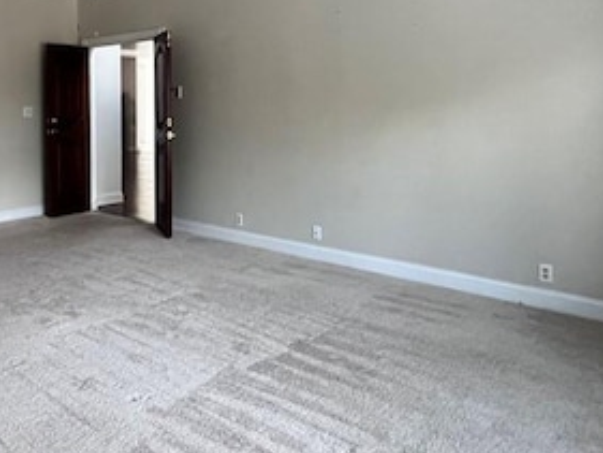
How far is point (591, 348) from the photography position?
150 inches

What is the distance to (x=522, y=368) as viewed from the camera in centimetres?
348

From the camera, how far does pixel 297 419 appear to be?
270 cm

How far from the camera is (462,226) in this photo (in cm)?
459

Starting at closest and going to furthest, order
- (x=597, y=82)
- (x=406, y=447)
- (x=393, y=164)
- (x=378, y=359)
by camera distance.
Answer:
1. (x=406, y=447)
2. (x=378, y=359)
3. (x=597, y=82)
4. (x=393, y=164)

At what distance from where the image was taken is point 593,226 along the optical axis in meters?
4.19

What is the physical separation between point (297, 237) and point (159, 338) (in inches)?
85.1

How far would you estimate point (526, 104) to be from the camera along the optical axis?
4222mm

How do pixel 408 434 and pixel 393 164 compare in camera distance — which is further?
pixel 393 164

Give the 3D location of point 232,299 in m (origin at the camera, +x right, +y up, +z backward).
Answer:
(-0.50, -0.47, -4.09)

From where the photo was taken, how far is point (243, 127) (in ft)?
17.8

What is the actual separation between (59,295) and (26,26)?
357 centimetres

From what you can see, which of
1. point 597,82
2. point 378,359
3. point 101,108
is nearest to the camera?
point 378,359

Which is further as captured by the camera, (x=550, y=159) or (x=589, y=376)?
(x=550, y=159)

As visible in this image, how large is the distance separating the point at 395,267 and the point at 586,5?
2165mm

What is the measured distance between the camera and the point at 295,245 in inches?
210

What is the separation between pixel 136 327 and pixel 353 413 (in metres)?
1.35

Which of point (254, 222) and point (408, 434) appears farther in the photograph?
point (254, 222)

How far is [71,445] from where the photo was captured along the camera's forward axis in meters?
2.30

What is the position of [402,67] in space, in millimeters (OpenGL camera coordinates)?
(715, 1217, -4584)

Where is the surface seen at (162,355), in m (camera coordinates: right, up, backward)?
(-0.76, -0.67, -3.14)

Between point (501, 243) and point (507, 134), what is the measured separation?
0.74 meters

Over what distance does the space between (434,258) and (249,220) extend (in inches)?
64.9
